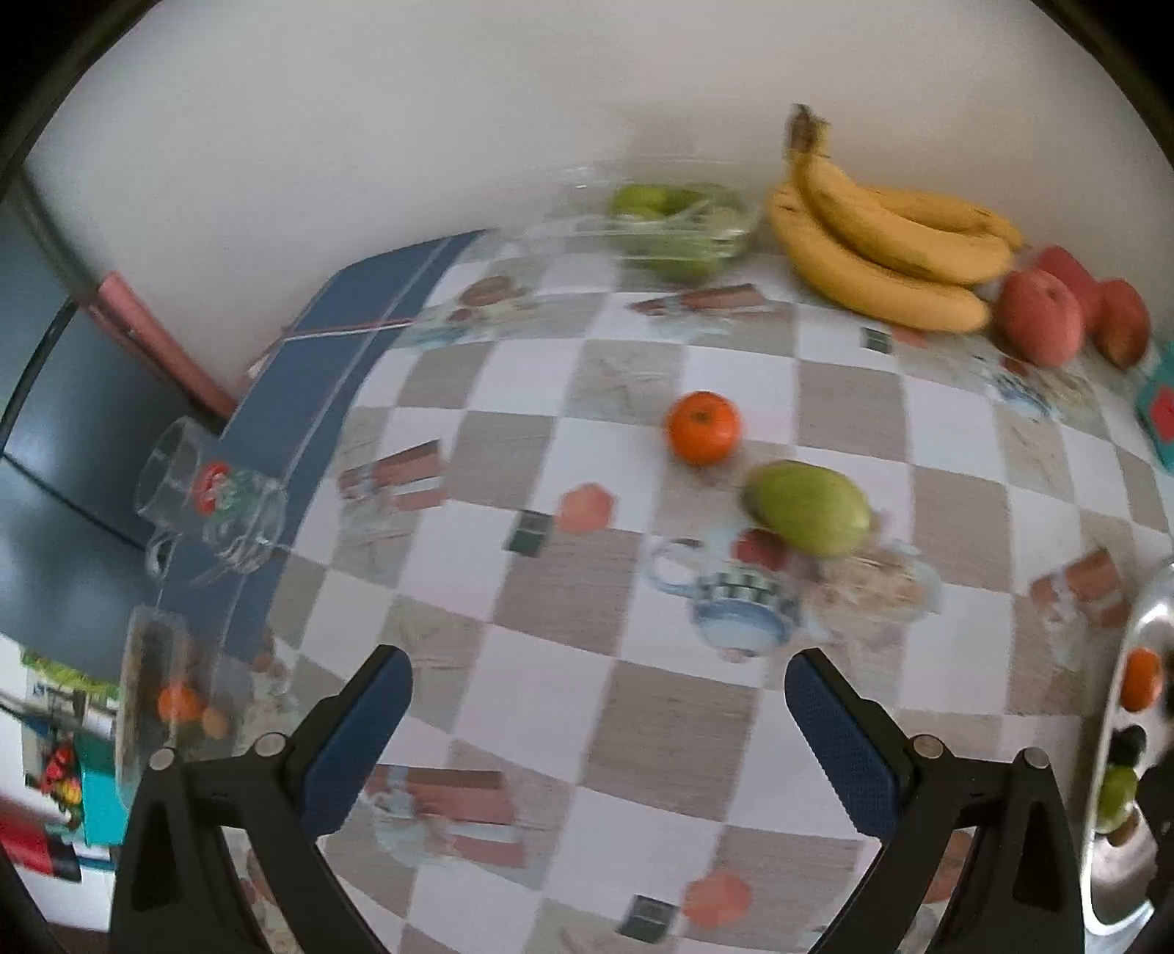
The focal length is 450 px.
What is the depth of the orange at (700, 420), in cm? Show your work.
True span ≈ 3.6 cm
Endpoints: (691, 394), (716, 462)
Apparent span = √((716 − 691)² + (462 − 394)²) = 72 px
Depth = focal length × true span ÷ apparent span = 450 × 3.6 ÷ 72 = 22.5 cm
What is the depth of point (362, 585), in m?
0.253
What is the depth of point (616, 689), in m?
0.193
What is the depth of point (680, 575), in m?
0.209
